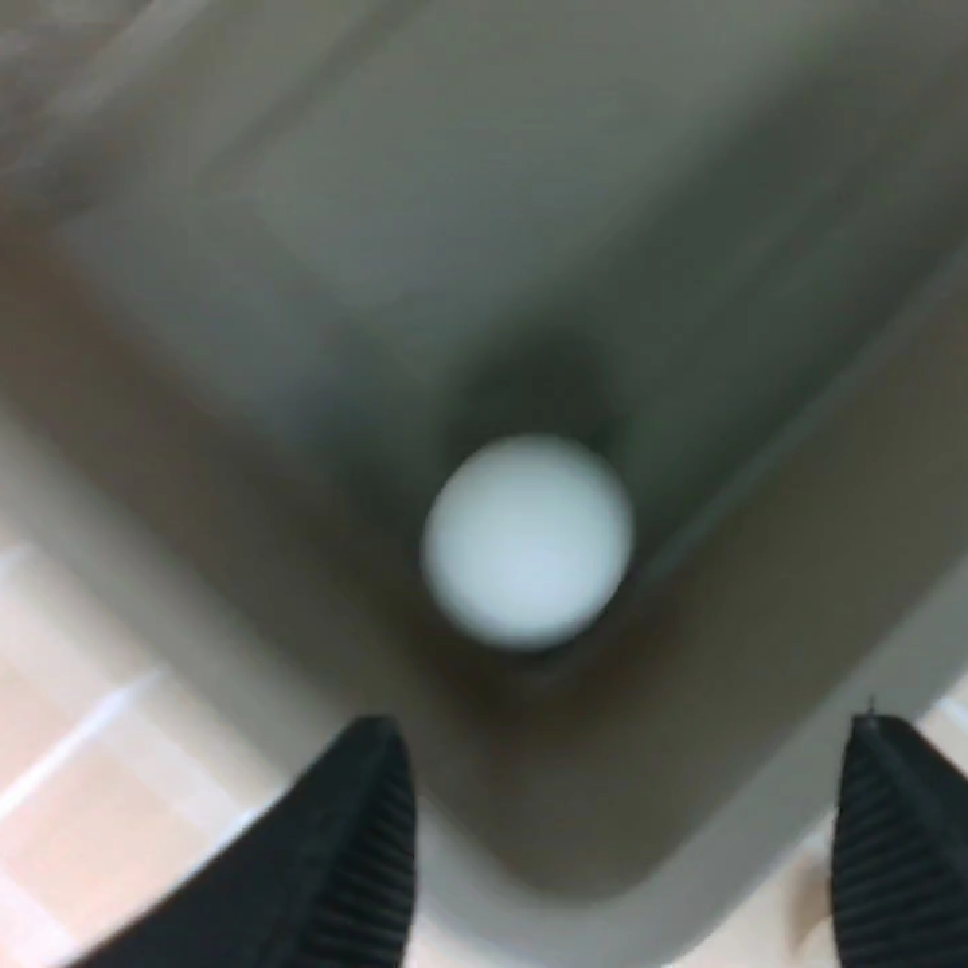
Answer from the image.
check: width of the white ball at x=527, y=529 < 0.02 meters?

No

